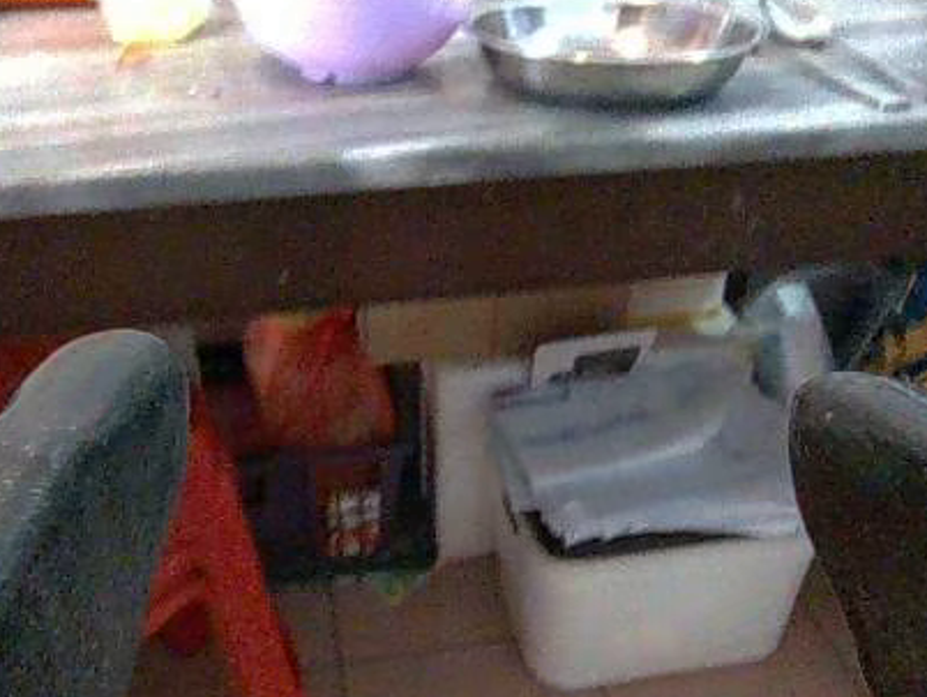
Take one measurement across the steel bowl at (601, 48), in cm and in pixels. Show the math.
Actual size ≈ 13.0 cm
Opposite edges: (479, 43), (746, 56)
Size in pixels = sqrt((746 - 479)^2 + (56 - 43)^2) = 267 px
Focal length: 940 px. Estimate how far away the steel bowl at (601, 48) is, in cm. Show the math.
Distance from the camera = focal length * actual size / size in pixels = 940 * 13.0 / 267 = 45.8 cm
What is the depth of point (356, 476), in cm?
110.1
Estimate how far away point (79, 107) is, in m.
0.485
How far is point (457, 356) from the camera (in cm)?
103.2
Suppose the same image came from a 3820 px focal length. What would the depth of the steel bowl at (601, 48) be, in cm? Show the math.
Distance from the camera = focal length * actual size / size in pixels = 3820 * 13.0 / 267 = 186.0 cm
